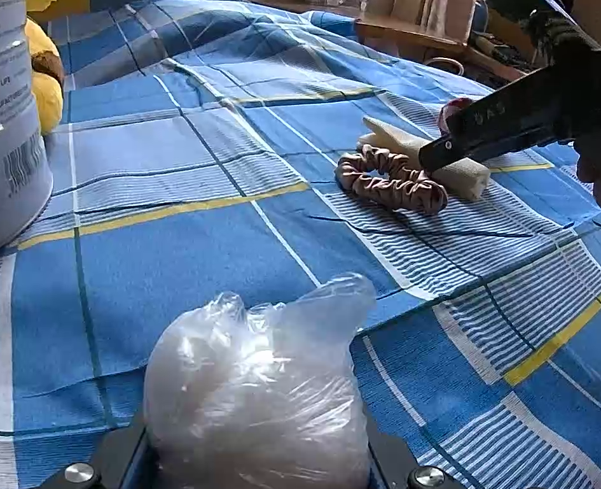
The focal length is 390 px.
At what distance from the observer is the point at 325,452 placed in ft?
0.252

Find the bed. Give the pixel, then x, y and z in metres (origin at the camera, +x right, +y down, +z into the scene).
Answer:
[191, 247], at (-0.050, 0.001, 0.176)

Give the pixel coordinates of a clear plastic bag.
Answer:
[255,425]

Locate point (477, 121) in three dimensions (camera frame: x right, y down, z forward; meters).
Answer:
(0.095, -0.067, 0.186)

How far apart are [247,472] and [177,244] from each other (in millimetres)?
123

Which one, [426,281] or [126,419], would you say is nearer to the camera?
[126,419]

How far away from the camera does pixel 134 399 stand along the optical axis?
0.110 m

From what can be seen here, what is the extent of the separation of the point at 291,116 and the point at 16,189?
23.0 cm

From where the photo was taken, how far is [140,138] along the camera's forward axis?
26.3 centimetres

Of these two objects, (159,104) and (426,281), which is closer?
(426,281)

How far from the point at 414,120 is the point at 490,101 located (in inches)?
8.26

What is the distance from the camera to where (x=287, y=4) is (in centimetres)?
113.1

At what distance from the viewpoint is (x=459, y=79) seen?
617 mm

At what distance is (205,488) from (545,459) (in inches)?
4.64

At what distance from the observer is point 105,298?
143mm

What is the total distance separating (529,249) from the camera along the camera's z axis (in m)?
0.218

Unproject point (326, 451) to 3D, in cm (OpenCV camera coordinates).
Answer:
(0.7, 4.5, 7.7)

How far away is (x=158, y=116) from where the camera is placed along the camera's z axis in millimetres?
296

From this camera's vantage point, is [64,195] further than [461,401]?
Yes
